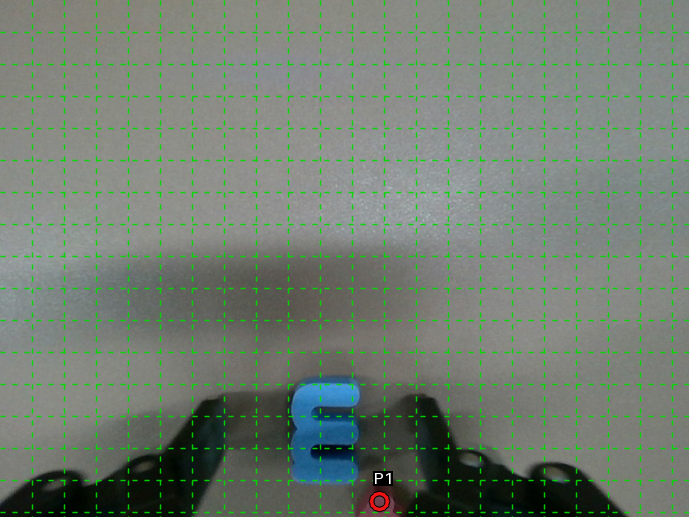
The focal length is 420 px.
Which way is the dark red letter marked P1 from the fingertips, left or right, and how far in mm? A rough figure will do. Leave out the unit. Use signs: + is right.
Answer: 22
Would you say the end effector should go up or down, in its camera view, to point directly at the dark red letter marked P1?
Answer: down
